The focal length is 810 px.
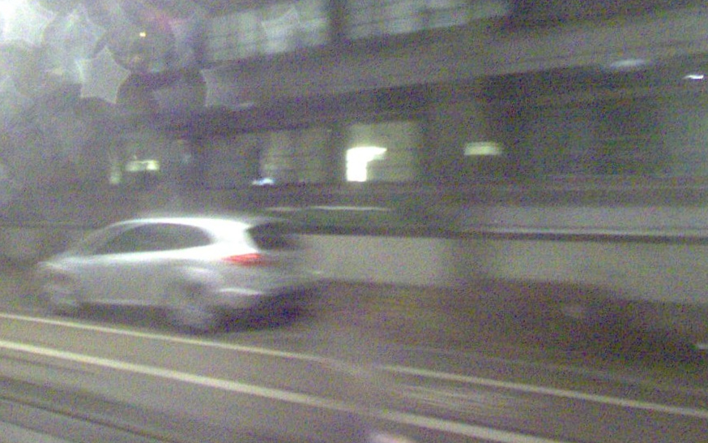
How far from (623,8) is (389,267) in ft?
32.2

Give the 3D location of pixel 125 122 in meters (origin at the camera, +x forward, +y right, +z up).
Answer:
(30.07, -8.76, 3.67)

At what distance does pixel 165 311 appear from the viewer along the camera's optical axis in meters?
10.5

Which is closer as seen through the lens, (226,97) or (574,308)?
(574,308)

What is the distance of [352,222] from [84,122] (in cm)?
2051

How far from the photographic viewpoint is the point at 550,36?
72.0 ft

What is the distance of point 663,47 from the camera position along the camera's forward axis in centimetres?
2059

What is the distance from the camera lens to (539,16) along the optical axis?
20.8 metres

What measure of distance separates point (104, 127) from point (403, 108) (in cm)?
1249

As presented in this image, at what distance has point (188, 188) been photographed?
1065 inches

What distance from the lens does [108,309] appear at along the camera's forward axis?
11093 mm

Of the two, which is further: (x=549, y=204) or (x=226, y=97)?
(x=226, y=97)

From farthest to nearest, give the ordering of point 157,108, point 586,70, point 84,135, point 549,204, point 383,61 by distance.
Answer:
point 84,135 → point 157,108 → point 383,61 → point 549,204 → point 586,70

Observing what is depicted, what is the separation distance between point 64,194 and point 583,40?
19.7 m

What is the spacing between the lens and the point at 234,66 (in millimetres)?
25967

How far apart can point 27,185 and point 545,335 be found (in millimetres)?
30586

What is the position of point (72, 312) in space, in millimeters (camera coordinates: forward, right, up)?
(11505, -4153, -1326)

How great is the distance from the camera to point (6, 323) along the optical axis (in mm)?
10597

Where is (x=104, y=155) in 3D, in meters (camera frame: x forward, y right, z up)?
(31.73, -10.16, 2.61)

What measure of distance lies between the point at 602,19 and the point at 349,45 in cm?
662

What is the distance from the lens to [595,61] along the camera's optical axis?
21.4m

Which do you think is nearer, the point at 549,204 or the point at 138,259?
the point at 138,259

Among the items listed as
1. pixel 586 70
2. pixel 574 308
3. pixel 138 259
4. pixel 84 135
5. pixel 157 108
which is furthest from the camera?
pixel 84 135
